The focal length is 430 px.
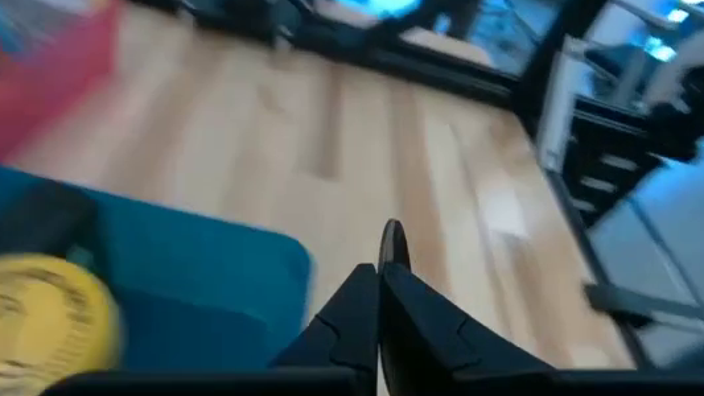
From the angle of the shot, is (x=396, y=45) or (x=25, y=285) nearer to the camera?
(x=25, y=285)

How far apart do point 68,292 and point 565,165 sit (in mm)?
617

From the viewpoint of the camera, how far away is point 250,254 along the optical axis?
22.3 cm

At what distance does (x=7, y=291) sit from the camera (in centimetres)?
11.4

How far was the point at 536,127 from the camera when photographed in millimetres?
538

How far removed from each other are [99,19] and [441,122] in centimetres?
34.4

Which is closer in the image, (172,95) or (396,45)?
(172,95)

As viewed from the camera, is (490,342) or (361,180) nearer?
(490,342)

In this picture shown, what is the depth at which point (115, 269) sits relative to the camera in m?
0.229

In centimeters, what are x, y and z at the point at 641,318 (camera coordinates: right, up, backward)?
(23.6, -9.9, -34.8)

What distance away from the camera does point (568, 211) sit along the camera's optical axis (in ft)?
1.432

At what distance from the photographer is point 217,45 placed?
464 mm

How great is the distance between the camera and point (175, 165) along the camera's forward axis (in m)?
0.322

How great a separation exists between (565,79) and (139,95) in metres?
0.448

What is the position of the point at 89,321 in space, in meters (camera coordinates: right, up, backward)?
(-0.073, -0.034, -0.115)

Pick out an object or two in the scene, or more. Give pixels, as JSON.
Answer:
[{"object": "dark utensil", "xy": [390, 242]}]

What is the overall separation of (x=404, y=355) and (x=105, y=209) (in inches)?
7.00

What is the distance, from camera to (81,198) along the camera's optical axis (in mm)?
179
